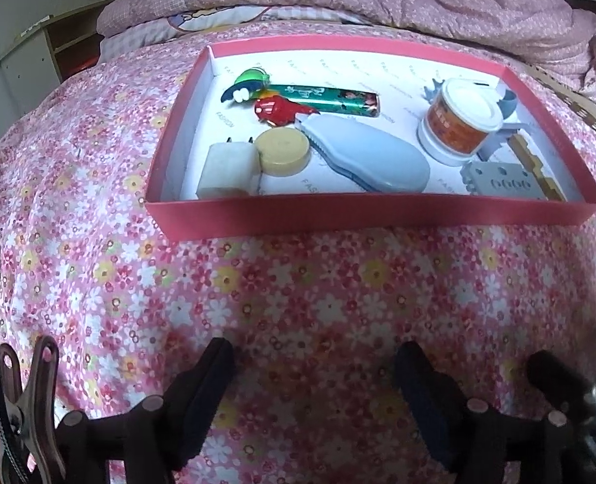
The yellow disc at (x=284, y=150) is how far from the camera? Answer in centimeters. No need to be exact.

16

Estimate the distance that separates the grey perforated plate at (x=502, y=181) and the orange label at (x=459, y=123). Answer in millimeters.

53

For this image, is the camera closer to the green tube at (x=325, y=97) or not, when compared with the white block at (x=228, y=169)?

Nope

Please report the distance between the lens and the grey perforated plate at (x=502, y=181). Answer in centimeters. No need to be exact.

16

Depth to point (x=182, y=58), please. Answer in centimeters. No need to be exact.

32

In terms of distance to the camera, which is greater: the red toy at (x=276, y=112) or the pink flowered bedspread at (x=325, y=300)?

red toy

